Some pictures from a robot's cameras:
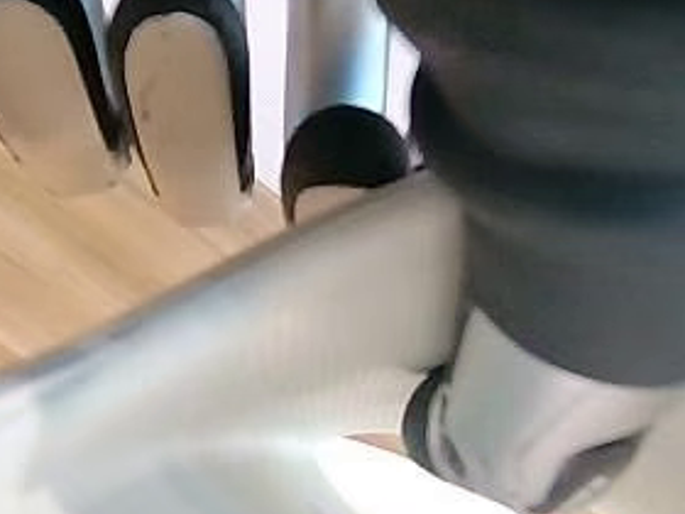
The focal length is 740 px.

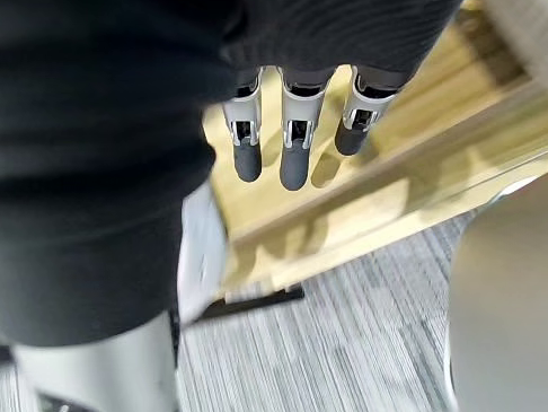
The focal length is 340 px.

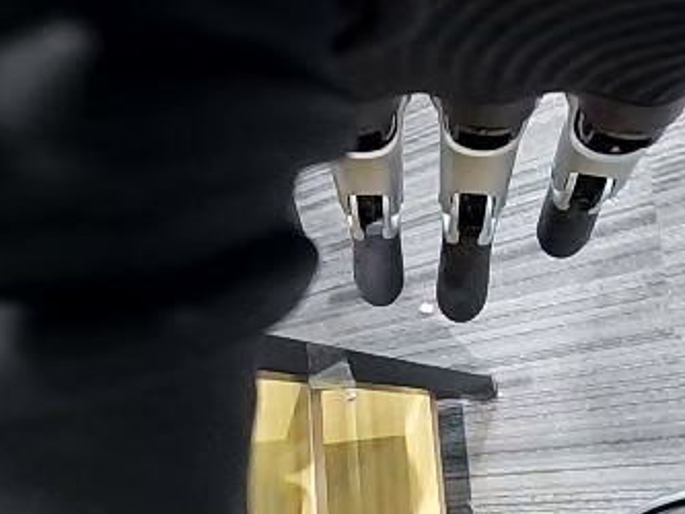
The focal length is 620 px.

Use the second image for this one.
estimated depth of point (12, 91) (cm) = 3.9
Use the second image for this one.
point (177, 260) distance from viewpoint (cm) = 6.6
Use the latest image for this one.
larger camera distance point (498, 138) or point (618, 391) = point (618, 391)
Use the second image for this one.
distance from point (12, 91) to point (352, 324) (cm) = 60.3
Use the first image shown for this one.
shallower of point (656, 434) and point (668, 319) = point (668, 319)
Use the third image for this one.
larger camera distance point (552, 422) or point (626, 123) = point (552, 422)
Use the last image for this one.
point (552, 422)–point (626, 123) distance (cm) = 50.5
